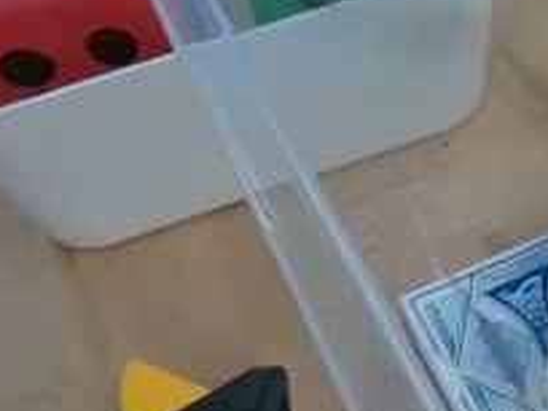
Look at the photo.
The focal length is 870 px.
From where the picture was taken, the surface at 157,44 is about 314 mm away.
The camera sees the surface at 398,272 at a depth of 311 mm.
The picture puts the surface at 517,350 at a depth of 259 mm.
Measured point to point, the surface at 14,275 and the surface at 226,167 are 89 mm apart.
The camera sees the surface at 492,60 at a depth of 363 mm.
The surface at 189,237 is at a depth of 342 mm.
